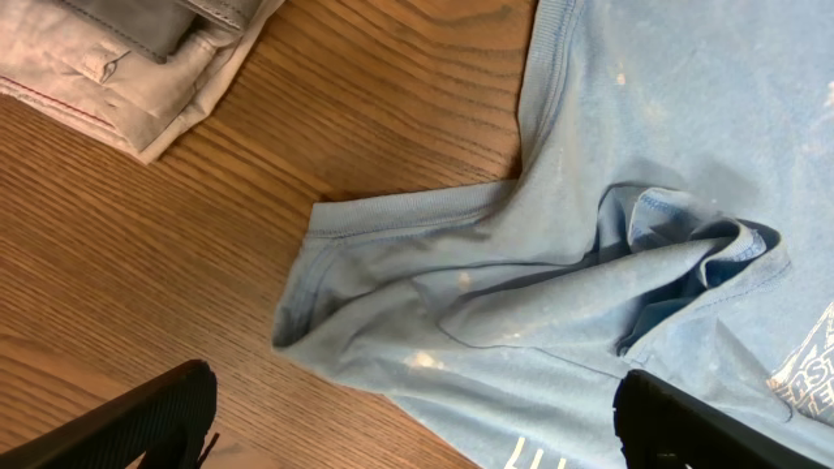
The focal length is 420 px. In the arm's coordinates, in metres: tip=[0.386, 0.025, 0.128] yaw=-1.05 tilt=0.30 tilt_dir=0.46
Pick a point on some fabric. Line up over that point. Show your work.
Fabric: pixel (482, 298)
Spot straight below the gripper: (411, 261)
Offset right in the image ≈ 0.037 m
Offset up in the image ≈ -0.019 m
Image right, in the arm's axes = (cos(yaw), sin(yaw)) = (cos(-1.05), sin(-1.05)) = (0.498, -0.867)
Image up, in the arm's axes = (-sin(yaw), cos(yaw)) = (0.867, 0.498)
Move = offset right × image right + offset up × image up = 0.037 × (0.498, -0.867) + (-0.019) × (0.867, 0.498) = (0.002, -0.042) m
Target = tip + move = (0.386, 0.025) + (0.002, -0.042) = (0.388, -0.017) m
Distance to move = √(0.002² + (-0.042)²) = 0.042 m
Lined up before moving (within 0.02 m)? 0.042 ≥ 0.02, so no
